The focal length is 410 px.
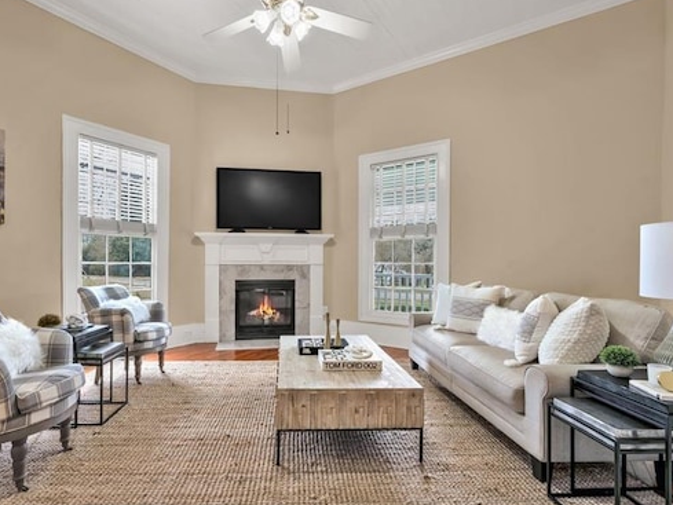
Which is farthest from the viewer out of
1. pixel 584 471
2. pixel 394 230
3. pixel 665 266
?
pixel 394 230

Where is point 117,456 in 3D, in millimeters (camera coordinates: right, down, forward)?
(-1293, 1201, 2309)

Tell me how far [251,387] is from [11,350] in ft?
6.37

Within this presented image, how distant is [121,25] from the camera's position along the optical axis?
432cm

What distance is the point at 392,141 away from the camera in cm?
547

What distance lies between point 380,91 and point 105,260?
4.04 m

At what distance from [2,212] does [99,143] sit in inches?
51.5

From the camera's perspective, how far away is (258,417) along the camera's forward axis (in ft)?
9.78

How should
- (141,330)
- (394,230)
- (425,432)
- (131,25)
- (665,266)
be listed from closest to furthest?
(665,266)
(425,432)
(141,330)
(131,25)
(394,230)

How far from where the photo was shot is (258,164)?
570cm

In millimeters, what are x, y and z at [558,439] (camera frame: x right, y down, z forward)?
(1138, 972, 2212)

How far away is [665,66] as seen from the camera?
3.96 metres

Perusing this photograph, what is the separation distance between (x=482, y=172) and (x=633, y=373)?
10.3 ft

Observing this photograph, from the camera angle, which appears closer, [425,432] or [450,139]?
[425,432]

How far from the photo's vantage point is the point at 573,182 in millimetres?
4331

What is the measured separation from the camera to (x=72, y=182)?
409cm

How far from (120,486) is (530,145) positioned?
4683mm

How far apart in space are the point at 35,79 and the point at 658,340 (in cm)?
529

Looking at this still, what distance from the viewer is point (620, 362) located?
206cm

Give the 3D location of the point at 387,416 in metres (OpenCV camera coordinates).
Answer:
(0.28, 0.92, 2.33)

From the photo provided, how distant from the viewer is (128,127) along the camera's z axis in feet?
15.4

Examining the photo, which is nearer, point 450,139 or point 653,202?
point 653,202

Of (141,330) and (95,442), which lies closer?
(95,442)
